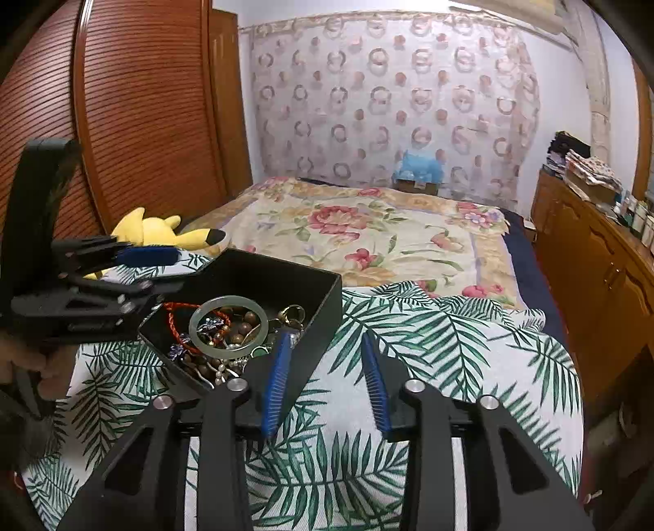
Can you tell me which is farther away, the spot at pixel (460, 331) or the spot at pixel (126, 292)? spot at pixel (460, 331)
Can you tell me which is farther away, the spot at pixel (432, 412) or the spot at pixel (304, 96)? spot at pixel (304, 96)
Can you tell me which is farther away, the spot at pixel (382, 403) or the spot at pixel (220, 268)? spot at pixel (220, 268)
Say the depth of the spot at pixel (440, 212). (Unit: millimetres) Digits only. 1065
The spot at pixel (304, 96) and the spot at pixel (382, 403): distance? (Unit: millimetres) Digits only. 2169
